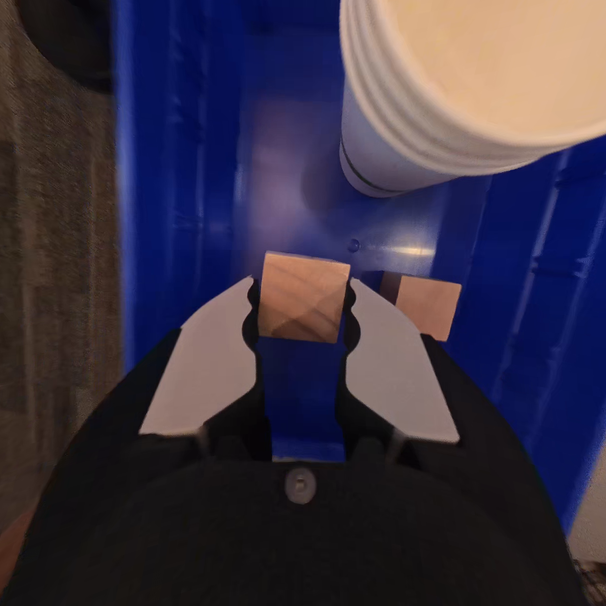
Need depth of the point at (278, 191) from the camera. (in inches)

7.6 in

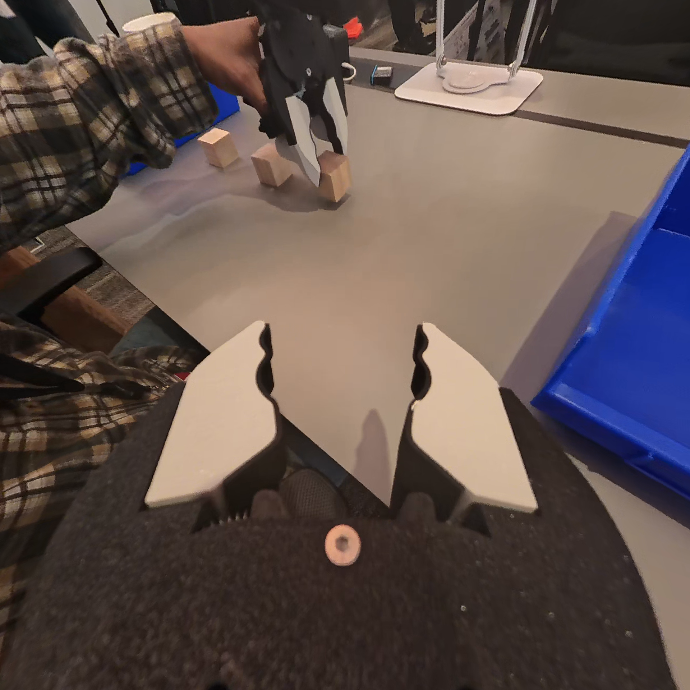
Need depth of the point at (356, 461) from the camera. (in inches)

9.2 in

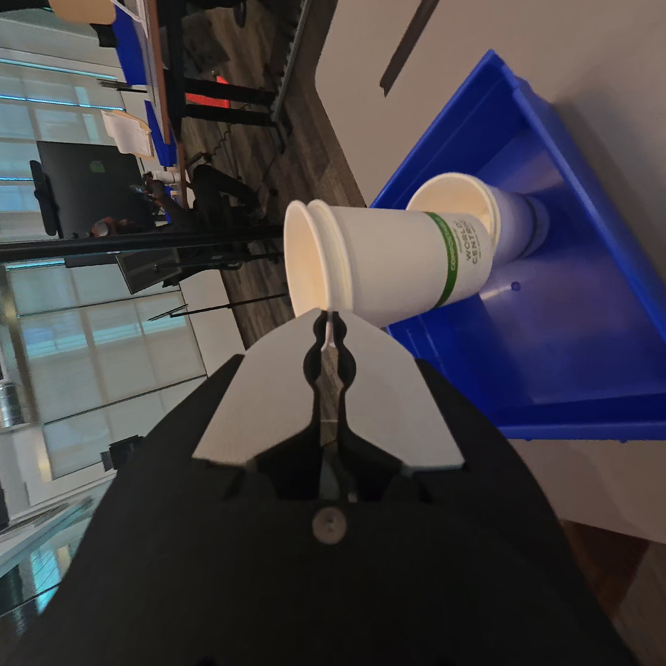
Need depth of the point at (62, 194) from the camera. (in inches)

128.4 in

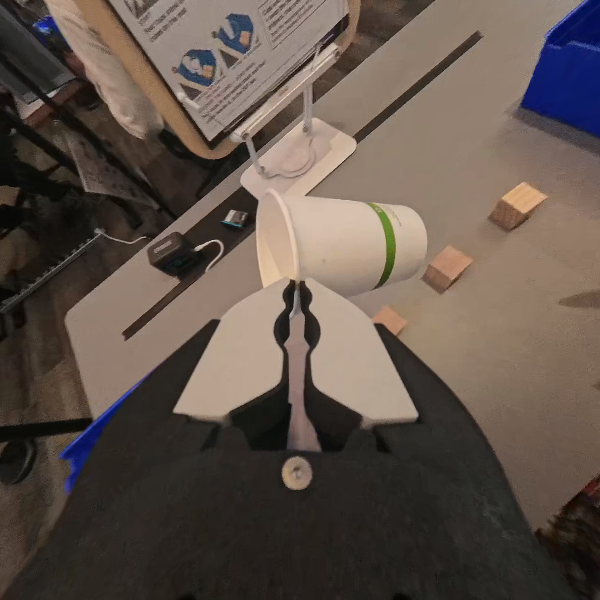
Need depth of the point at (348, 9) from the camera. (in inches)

14.5 in

